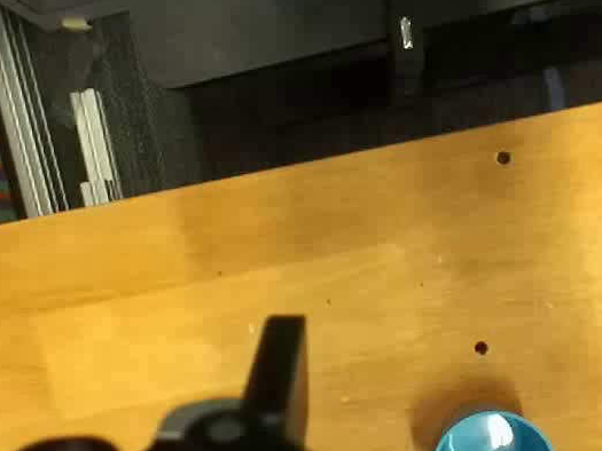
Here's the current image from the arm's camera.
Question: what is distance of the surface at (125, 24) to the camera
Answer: About 134.1cm.

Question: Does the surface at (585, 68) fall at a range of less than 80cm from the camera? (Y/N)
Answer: N.

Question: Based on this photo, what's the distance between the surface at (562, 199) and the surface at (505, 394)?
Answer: About 14.2cm.

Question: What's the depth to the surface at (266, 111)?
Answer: About 130.3cm.

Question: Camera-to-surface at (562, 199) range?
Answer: About 57.0cm.

